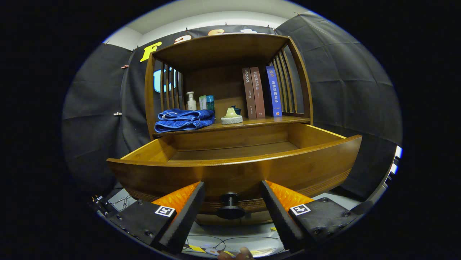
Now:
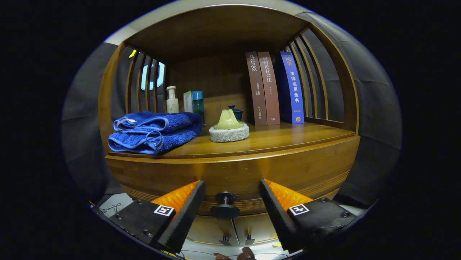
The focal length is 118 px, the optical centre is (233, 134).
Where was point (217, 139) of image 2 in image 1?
[225, 122]
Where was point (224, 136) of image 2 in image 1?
[229, 121]
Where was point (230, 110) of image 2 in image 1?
[232, 108]
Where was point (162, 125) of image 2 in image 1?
[197, 115]
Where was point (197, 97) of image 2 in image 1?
[210, 100]
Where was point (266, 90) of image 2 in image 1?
[255, 95]
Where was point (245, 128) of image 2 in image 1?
[240, 116]
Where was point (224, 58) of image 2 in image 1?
[227, 69]
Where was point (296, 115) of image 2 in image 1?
[276, 111]
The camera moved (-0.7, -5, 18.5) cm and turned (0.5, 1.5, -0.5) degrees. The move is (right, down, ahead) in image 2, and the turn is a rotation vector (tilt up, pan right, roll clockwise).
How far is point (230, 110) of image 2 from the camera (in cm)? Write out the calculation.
Match in image 1: (232, 108)
Lens distortion: too large to triangulate
Depth: about 21.6 cm
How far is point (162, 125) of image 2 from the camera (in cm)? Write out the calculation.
Match in image 1: (197, 115)
Lens distortion: too large to triangulate
Depth: about 17.0 cm
